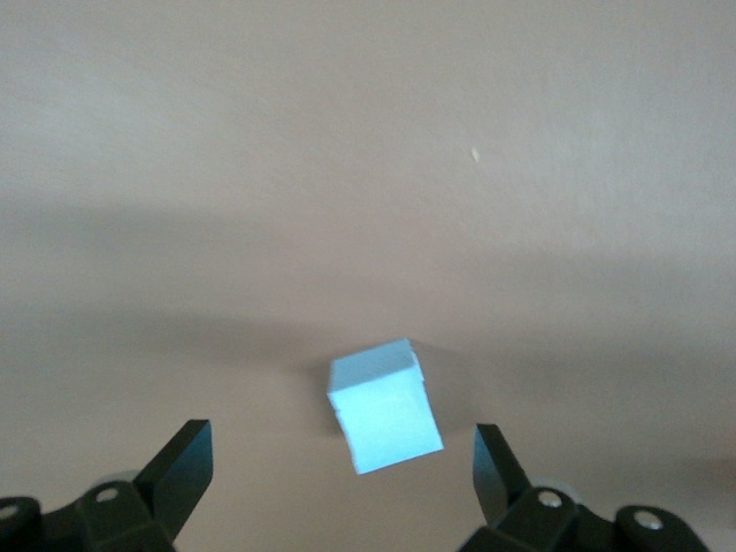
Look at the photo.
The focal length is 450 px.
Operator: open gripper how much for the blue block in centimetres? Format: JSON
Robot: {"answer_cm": 5.5}
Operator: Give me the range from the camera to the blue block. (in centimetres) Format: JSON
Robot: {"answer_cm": 27.0}
